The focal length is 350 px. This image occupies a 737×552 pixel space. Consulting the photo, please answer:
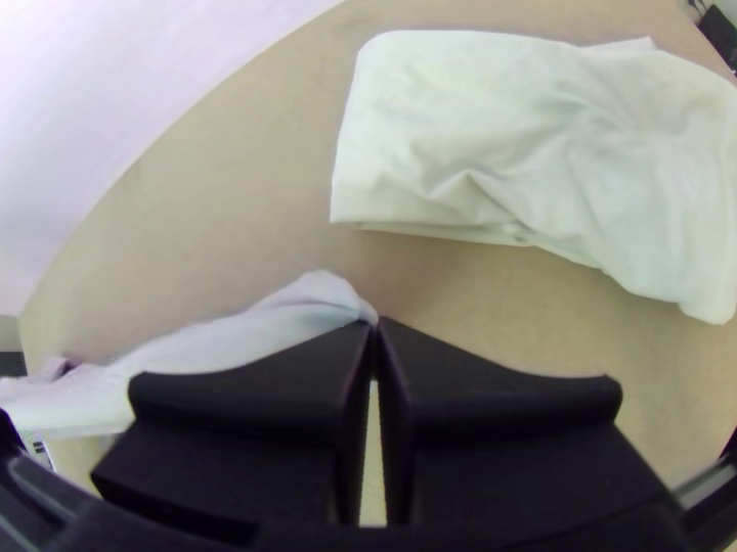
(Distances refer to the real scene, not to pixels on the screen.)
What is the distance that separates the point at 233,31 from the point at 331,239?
1.059 feet

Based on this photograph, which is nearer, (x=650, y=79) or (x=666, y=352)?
(x=650, y=79)

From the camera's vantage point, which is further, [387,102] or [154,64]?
[154,64]

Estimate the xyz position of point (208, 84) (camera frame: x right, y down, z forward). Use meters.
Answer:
(-0.226, -0.258, 0.397)

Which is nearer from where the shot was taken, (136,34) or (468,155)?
(468,155)

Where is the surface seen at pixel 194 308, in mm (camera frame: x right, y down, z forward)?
(-159, 33, 295)

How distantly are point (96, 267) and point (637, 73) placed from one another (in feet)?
1.898

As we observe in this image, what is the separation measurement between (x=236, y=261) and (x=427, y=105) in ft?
0.638

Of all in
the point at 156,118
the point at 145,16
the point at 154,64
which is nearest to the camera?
the point at 145,16

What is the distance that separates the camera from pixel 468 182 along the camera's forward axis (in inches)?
7.31

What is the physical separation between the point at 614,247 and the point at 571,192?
4.1cm

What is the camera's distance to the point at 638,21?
0.177m

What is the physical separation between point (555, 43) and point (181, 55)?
42.5 centimetres

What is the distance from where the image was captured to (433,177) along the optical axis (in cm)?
18.9

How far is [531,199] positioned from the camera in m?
0.178

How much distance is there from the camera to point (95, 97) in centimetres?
31.9

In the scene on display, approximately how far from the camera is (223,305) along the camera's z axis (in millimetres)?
285

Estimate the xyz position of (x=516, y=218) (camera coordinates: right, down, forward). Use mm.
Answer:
(84, -31, 185)

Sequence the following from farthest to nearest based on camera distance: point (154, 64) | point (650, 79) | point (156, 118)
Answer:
point (156, 118), point (154, 64), point (650, 79)

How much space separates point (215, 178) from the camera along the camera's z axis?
0.295 metres

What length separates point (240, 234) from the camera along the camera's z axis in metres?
0.282

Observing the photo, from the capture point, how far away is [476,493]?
36mm

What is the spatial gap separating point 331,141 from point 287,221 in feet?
0.235
